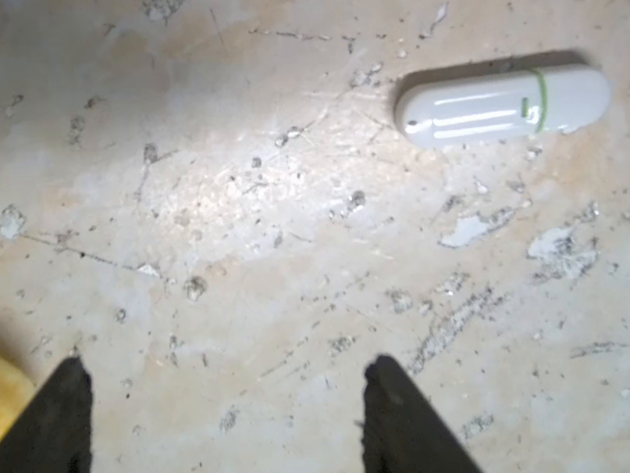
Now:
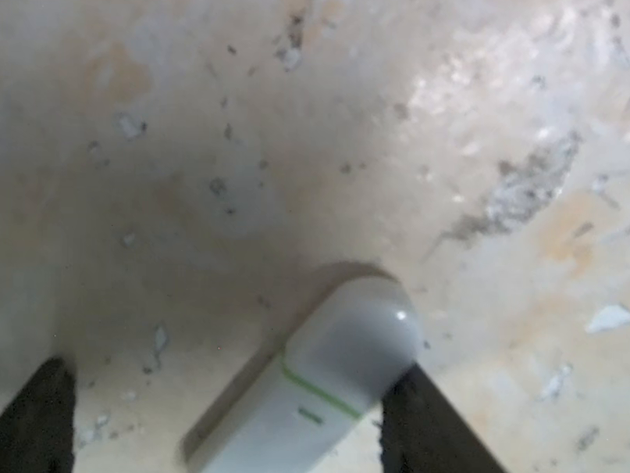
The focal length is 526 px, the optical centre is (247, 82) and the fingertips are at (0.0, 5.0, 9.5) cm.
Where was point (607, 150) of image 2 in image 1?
out of view
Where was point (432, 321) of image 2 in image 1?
[596, 53]
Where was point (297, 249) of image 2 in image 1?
out of view
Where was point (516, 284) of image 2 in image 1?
out of view
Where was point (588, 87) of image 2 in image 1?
out of view
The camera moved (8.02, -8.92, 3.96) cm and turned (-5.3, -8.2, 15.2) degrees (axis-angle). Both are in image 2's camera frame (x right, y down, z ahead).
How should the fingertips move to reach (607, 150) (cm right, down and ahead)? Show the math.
In image 1: out of view, so can't triangulate
Depth by eye ~ 8.2 cm
Right of the camera = (x - centre x) * depth / focal length = (607 - 247) * 8.2 / 526 = 5.6 cm
Down from the camera = (y - centre y) * depth / focal length = (150 - 82) * 8.2 / 526 = 1.1 cm
From the fingertips = (right, down, depth) - fingertips = (5.6, 1.1, 8.2) - (0.0, 5.0, 9.5) = (5.6, -3.9, -1.3) cm
Would the fingertips close on that exact spot? no
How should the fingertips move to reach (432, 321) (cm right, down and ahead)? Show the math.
In image 1: (596, 53)
Lens distortion: small
Without the rotation = (596, 53) rotated by (5.3, 8.2, -15.2) degrees = (694, -116)
Shift in y = -116 - 321 = -437 px
Pixels from centre = -116 - 82 = -198 px
Depth = (focal length * move down - pixels from centre * move ahead) / shift = (526 * (-8.92) - (-198) * 3.96) / (-437) = (-4691.92 - (-784.08)) / (-437) = -3907.84 / (-437) = 8.9 cm
Right of the camera ~ 3.2 cm
Down from the camera ~ 3.8 cm
From the fingertips = (right, down, depth) - fingertips = (3.2, 3.8, 8.9) - (0.0, 5.0, 9.5) = (3.2, -1.2, -0.6) cm
Would the fingertips close on that exact spot? maybe
